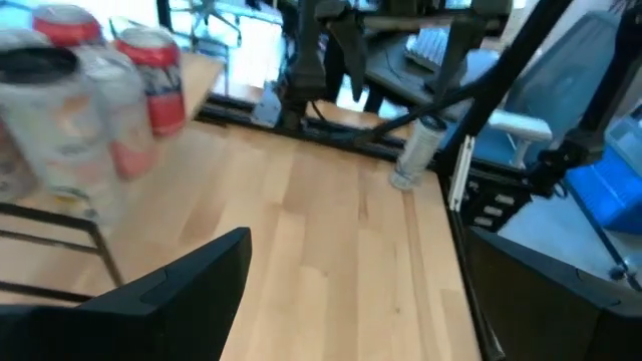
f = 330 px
Prompt: The silver can at x=18, y=182, left or right of the fingertips, and how much? In m, please.
Response: left by 0.303

Prompt: how much further does the gripper need to advance to be level with the silver can at x=18, y=182
In m, please. Leave out the unit.
Response: 0.192

Prompt: How far must the jaws travel forward to reach the level of the red can at x=63, y=21? In m, please. Leave out the unit.
Response: 0.239

Prompt: Lateral offset, tool tip to the red can at x=63, y=21? In m, please.
Response: left by 0.256

